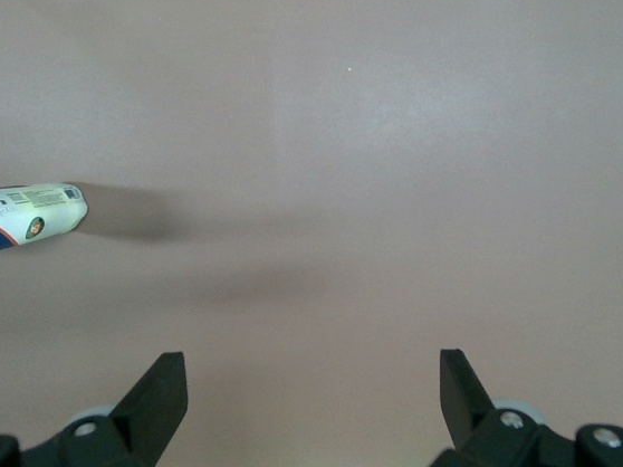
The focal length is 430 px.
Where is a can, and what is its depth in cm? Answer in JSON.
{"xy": [20, 215], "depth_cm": 49.1}
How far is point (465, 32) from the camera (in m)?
0.614
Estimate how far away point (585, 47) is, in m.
0.618
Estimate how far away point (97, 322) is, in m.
0.652
